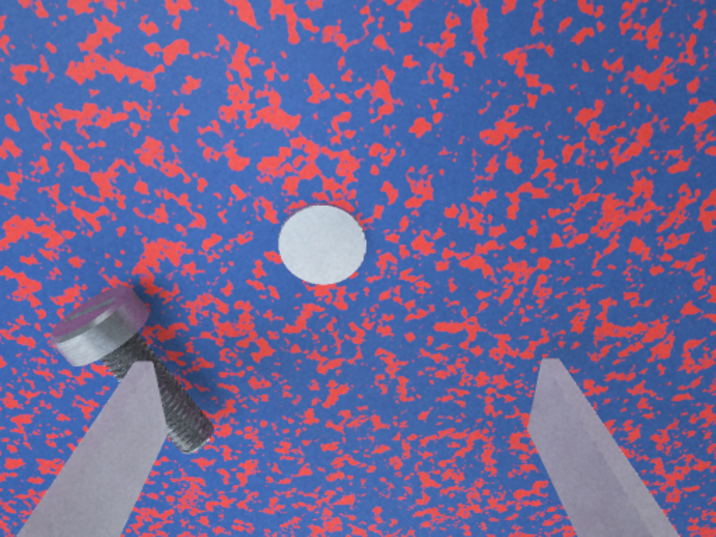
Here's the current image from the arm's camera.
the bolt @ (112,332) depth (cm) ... 10
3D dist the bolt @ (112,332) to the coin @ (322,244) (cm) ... 5
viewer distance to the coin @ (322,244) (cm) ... 11
